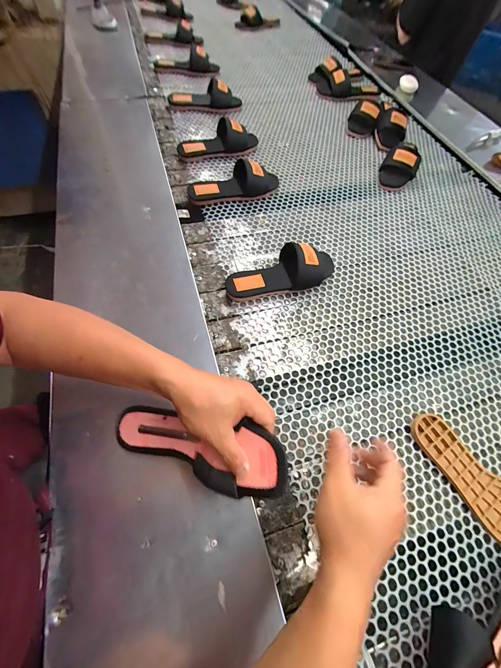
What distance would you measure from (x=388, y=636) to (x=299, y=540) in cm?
13.1

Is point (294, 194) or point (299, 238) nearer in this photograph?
point (299, 238)

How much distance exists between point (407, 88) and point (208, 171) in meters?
0.843

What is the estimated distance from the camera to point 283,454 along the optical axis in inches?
10.87

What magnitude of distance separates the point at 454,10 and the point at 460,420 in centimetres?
146.8

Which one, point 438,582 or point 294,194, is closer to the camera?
point 438,582

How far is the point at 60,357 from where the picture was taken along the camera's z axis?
0.926 feet

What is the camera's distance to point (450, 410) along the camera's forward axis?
42.7 cm

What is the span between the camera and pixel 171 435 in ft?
1.074

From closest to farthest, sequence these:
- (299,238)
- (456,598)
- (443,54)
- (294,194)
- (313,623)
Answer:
(313,623)
(456,598)
(299,238)
(294,194)
(443,54)

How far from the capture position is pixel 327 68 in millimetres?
901

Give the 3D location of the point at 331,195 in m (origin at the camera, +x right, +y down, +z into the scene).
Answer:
(0.211, -0.361, 0.671)

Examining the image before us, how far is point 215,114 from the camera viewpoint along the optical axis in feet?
2.670

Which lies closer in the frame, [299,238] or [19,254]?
[299,238]

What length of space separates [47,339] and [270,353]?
31.2 cm

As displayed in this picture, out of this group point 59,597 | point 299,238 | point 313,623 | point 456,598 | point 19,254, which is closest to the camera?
point 313,623

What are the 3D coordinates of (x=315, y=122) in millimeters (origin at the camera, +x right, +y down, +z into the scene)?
(215, -699, 853)

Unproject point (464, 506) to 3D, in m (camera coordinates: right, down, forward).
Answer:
(0.307, 0.247, 0.369)

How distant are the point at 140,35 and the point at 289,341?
1.401m

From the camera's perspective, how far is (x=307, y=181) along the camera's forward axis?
69.8 centimetres

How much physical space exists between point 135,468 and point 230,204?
579mm

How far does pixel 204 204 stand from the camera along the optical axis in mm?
621

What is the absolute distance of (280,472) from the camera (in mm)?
272
